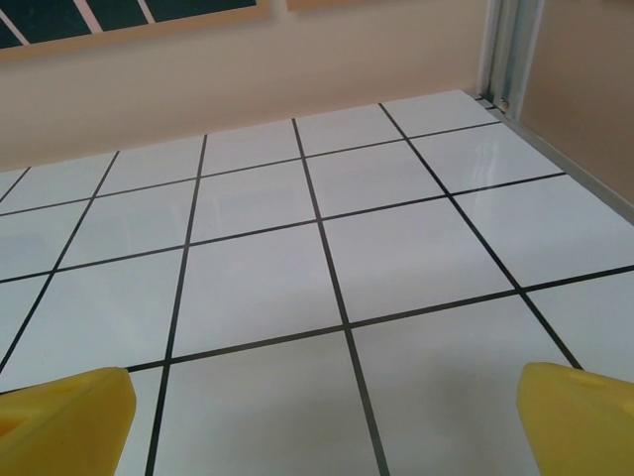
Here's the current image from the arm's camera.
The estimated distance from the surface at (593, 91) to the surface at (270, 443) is 38.9 centimeters.
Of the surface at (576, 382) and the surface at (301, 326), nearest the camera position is the surface at (576, 382).
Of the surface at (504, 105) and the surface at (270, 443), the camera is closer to the surface at (270, 443).
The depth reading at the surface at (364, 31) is 42.7 centimeters.
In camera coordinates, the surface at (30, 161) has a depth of 45.8 centimeters.
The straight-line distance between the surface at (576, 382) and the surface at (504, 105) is 45.6 centimeters.
